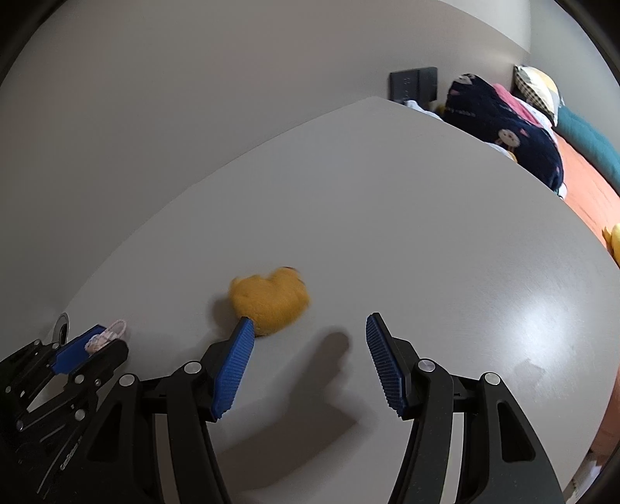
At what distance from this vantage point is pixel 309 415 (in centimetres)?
11.5

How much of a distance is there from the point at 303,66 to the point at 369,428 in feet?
1.169

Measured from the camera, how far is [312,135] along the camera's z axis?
0.862ft

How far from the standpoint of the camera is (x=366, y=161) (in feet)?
0.726

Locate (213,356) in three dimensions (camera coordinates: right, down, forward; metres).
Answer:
(-0.038, 0.038, 0.084)

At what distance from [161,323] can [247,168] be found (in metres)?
0.181

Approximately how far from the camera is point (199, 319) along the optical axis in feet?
0.515

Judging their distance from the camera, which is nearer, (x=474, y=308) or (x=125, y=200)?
(x=474, y=308)

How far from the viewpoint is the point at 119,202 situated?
0.194m

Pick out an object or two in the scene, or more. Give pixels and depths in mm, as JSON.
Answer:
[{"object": "yellow plush toy", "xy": [269, 298], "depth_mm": 133}]

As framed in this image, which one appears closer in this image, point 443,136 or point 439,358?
point 439,358

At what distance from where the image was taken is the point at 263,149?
0.263 metres

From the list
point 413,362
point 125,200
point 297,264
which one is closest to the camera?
point 413,362

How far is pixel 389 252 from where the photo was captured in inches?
6.42

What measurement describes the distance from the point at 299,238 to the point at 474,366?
154 millimetres

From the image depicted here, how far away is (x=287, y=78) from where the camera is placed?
225 millimetres

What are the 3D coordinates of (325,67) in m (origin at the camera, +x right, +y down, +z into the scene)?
(0.020, -0.256, 0.239)

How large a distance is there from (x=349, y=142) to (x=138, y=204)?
25.0cm
